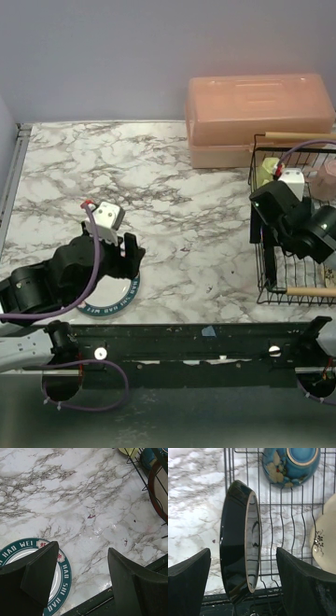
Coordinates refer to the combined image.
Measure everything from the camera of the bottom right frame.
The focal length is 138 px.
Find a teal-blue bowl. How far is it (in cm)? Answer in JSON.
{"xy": [291, 463], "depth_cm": 24.7}
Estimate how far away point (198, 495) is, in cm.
32.3
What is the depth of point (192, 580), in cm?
9.9
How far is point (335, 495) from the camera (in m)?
0.306
